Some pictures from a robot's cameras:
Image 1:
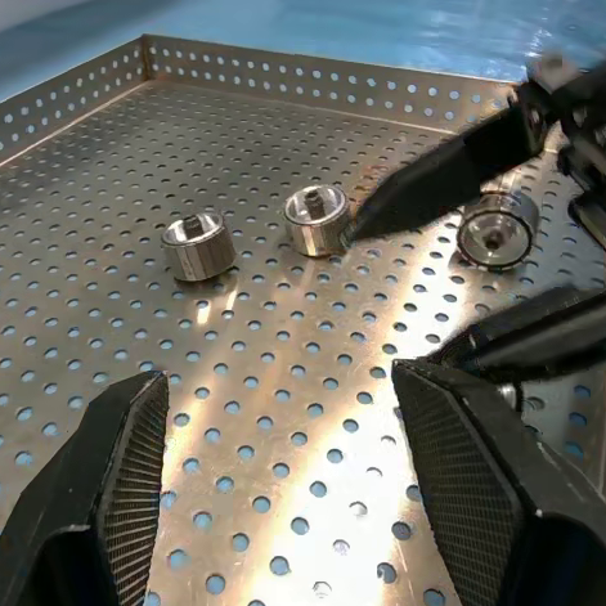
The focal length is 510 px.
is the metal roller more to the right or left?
left
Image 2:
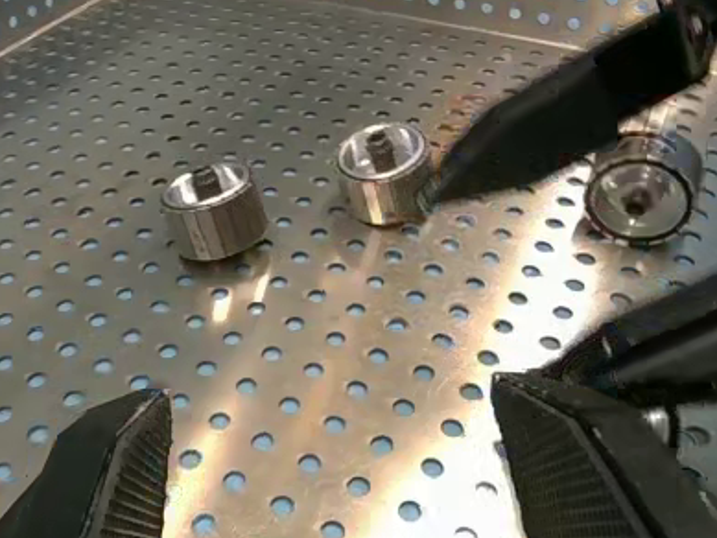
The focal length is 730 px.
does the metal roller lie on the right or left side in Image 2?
left
